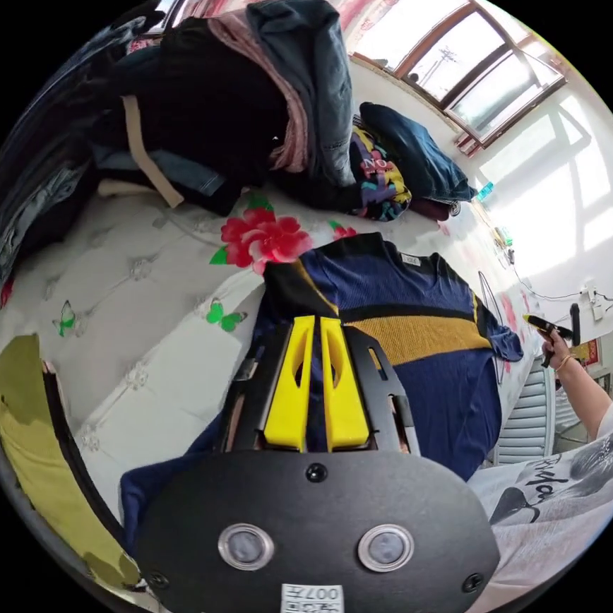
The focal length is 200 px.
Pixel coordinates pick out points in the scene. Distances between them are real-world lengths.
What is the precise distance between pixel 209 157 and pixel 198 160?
0.017 m

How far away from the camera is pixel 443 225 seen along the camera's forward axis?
0.607 metres

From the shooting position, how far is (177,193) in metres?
0.244

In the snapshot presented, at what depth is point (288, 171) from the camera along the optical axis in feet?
1.036

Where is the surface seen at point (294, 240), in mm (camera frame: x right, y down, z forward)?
(-21, -112, 329)

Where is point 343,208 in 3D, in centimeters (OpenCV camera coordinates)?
(7.4, -20.4, 38.1)

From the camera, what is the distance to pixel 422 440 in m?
0.253

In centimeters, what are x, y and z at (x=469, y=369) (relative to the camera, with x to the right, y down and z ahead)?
(37.4, 14.0, 34.4)

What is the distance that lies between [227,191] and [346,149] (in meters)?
0.195

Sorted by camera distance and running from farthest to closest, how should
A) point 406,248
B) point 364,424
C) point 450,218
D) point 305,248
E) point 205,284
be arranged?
point 450,218
point 406,248
point 305,248
point 205,284
point 364,424

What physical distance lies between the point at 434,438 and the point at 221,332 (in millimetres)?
397

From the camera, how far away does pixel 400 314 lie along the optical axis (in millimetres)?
339

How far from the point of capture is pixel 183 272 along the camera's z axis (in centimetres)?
24.7

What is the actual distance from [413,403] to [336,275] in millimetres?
248

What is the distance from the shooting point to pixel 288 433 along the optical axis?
59 mm

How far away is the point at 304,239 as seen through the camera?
336 millimetres

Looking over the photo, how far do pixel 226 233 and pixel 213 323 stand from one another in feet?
0.483

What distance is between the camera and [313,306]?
0.845 feet

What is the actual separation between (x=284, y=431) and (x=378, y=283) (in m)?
0.334

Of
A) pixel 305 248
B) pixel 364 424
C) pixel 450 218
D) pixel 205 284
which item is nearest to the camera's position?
pixel 364 424

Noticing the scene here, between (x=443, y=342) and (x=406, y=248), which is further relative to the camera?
(x=406, y=248)

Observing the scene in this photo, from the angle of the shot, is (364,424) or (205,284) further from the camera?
(205,284)

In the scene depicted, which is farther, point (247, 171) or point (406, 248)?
point (406, 248)
